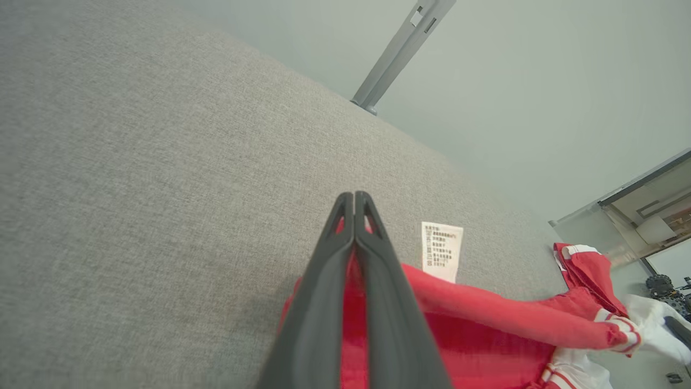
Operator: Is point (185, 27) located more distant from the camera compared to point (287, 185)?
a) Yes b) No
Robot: a)
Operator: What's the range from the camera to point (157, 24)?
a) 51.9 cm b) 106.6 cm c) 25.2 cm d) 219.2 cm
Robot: c)
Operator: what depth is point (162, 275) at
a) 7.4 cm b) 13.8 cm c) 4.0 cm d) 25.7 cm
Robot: b)
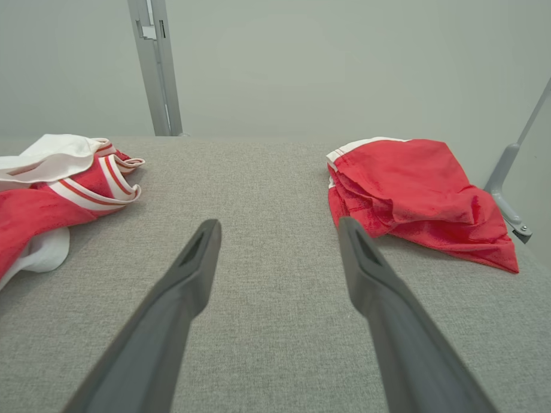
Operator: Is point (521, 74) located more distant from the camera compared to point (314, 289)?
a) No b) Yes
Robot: b)
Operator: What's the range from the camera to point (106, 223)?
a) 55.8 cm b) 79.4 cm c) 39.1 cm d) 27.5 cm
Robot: d)
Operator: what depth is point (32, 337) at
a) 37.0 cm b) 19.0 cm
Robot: b)
